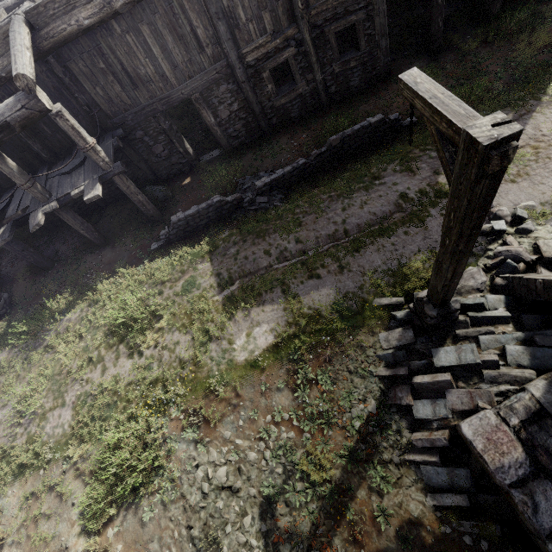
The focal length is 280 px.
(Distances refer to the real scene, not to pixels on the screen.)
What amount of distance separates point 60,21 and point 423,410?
41.8 ft

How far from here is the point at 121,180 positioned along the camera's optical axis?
8.80 metres

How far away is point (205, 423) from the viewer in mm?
6359

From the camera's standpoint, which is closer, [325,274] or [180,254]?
[325,274]

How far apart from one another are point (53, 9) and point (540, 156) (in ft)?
43.2

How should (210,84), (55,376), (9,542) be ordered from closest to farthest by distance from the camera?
(9,542) → (55,376) → (210,84)

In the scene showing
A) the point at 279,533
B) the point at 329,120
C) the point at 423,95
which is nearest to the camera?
the point at 423,95

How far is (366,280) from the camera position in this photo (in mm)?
6848

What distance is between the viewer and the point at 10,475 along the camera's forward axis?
22.7 feet

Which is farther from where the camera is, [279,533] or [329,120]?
[329,120]

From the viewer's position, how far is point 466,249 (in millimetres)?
3441

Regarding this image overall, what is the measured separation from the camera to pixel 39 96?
673 cm

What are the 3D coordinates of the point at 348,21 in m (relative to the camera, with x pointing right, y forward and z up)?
(2.34, 8.98, 8.26)

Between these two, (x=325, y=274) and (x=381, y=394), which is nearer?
(x=381, y=394)

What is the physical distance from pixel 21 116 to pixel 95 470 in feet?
28.8

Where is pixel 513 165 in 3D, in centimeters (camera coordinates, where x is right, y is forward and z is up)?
(622, 723, 290)

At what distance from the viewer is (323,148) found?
8.87 metres

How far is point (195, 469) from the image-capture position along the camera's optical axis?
19.5 ft

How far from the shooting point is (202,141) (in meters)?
12.1

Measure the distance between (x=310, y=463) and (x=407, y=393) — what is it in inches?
92.2

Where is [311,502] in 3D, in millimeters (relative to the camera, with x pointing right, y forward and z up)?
(669, 5160, -4233)

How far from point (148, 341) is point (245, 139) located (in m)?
8.41

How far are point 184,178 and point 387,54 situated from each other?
29.3ft
